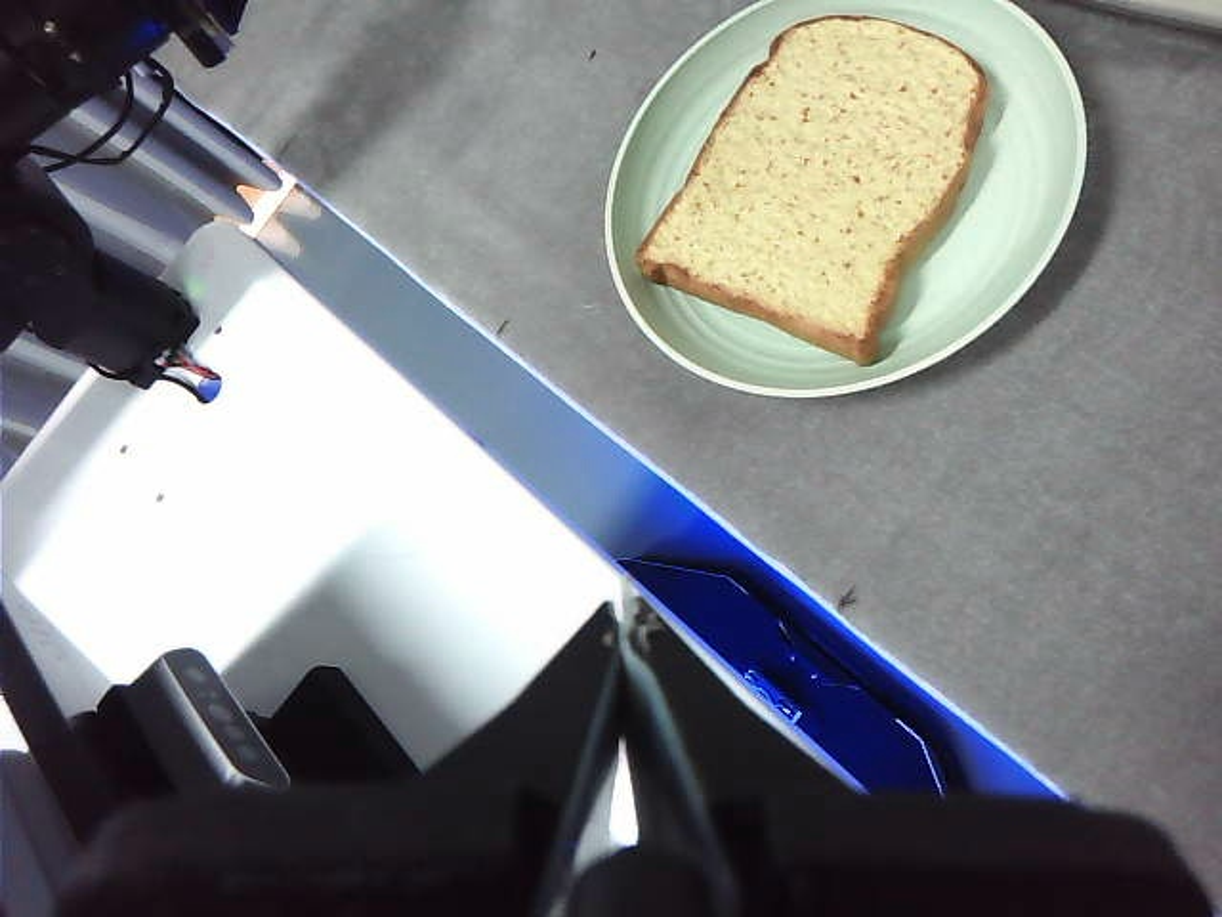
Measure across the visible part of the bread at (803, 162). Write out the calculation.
True size ≈ 11.0 cm
Opposite edges: (718, 119), (937, 231)
Size in the image = √((937 − 718)² + (231 − 119)²) = 246 px
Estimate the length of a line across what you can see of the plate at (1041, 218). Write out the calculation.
True size ≈ 20.0 cm
Opposite edges: (606, 198), (1077, 198)
Size in the image = 1077 − 606 = 471 px
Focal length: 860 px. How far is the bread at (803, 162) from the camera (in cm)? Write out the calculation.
Depth = focal length × true size / size in the image = 860 × 11.0 / 246 = 38.5 cm
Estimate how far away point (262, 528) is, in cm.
45.5
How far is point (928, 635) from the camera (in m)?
0.320
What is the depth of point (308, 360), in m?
0.476
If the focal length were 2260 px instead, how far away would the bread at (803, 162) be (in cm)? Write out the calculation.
Depth = focal length × true size / size in the image = 2260 × 11.0 / 246 = 101.1 cm
